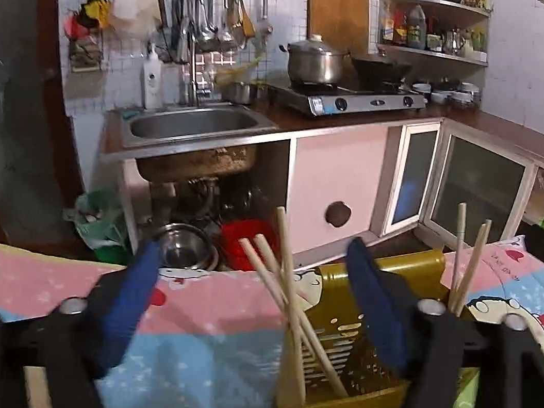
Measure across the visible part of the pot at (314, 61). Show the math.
Actual size ~ 23.2 cm
Opposite edges: (288, 58), (344, 60)
Size in the image = sqrt((344 - 288)**2 + (60 - 58)**2) = 56 px
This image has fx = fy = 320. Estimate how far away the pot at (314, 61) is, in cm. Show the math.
Depth = focal length * actual size / size in the image = 320 * 23.2 / 56 = 132.6 cm
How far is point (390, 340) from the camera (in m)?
0.071
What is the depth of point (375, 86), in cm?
141.1
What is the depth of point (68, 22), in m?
1.086
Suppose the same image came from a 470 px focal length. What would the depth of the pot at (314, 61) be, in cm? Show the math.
Depth = focal length * actual size / size in the image = 470 * 23.2 / 56 = 194.7 cm
